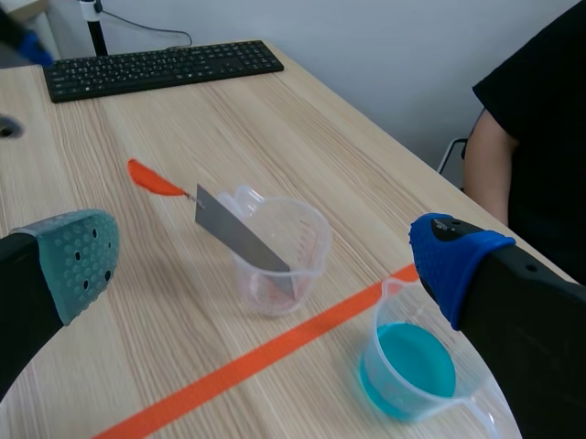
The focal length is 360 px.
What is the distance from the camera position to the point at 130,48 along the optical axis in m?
0.878

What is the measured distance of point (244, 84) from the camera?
66.6cm

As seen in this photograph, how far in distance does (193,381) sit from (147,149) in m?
0.337

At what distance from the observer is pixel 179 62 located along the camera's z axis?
0.663 metres

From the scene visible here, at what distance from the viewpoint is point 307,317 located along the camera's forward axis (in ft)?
1.177

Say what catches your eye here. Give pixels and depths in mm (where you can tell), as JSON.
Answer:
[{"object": "metal strip", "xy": [240, 236], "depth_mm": 322}, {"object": "blue solution", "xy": [407, 366], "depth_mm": 318}, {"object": "clear cup", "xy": [308, 247]}]

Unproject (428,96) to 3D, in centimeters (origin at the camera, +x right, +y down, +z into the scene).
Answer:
(31.1, -29.0, 85.0)

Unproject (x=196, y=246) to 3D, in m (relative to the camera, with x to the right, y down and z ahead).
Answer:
(-0.115, 0.032, 0.403)

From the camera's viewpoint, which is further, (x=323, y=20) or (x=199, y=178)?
(x=323, y=20)

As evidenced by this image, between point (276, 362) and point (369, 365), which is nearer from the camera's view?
point (369, 365)

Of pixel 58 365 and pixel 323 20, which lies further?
pixel 323 20

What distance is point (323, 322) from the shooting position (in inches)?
14.09

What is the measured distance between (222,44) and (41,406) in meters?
0.681

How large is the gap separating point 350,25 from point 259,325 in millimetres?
686

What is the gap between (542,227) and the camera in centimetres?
59.8

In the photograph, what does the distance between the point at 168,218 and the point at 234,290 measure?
12.9 centimetres

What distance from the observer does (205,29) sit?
2.700ft

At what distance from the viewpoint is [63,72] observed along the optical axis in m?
0.589
